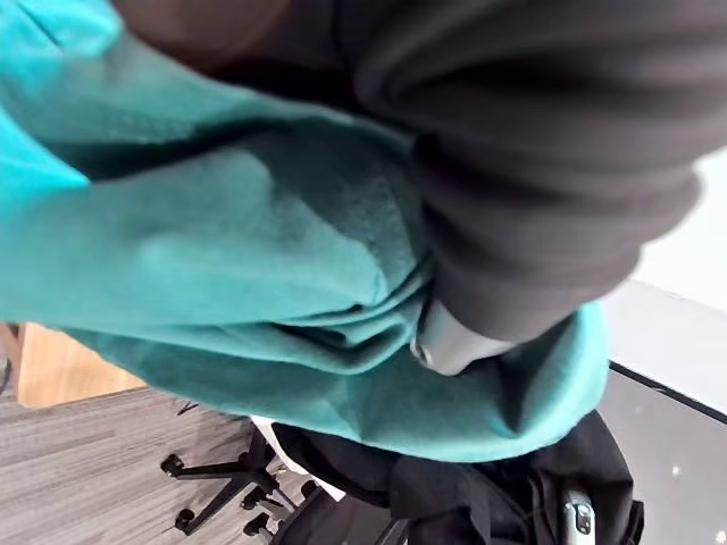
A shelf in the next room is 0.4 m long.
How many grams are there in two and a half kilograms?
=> There are 2,500 grams in two and a half kilograms.
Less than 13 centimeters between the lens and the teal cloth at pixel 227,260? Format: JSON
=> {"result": true}
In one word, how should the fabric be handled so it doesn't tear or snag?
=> Gently
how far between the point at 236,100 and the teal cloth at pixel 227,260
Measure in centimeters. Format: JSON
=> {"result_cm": 3.2}
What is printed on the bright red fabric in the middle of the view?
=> The fabric in the middle is teal rather than red, and no print can be seen on it.
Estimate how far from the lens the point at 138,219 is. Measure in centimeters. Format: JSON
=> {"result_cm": 7.2}
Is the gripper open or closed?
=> Can't tell from this view
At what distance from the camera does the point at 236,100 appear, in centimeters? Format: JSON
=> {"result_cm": 6.7}
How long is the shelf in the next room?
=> 0.4 m
